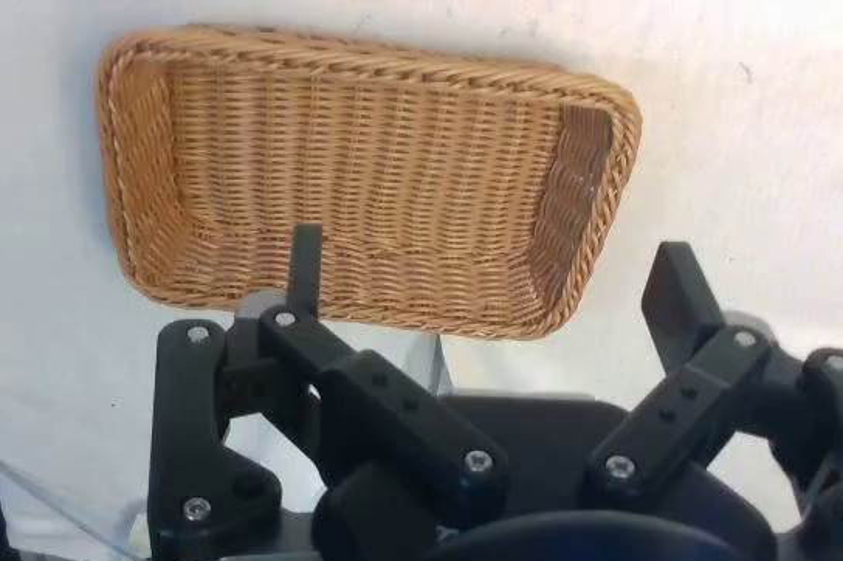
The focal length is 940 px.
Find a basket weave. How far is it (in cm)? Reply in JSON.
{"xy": [462, 178], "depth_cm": 60.1}
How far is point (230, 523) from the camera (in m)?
0.140
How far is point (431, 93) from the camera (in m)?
0.556
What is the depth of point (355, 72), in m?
0.492
